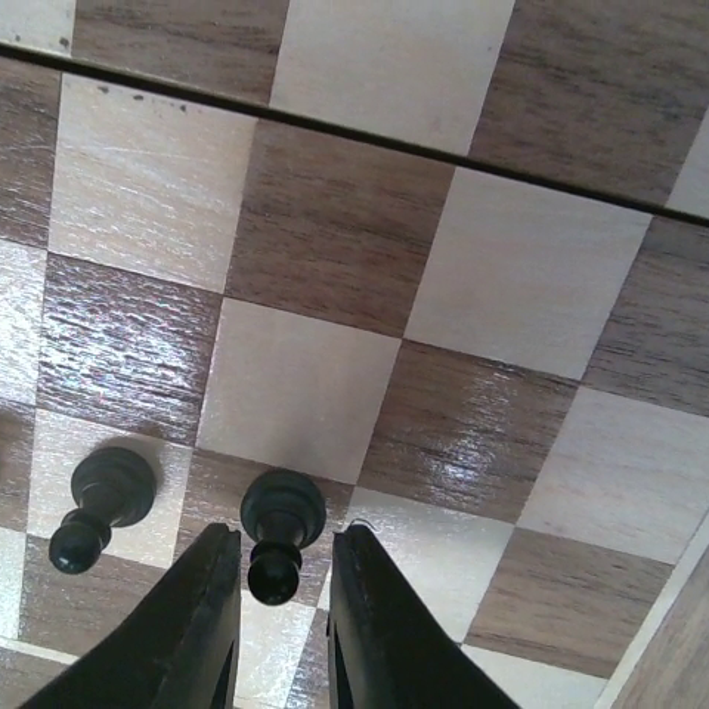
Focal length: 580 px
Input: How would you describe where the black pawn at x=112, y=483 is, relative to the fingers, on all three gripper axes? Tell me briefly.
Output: I'd say 32 mm to the left, 6 mm up and 11 mm forward.
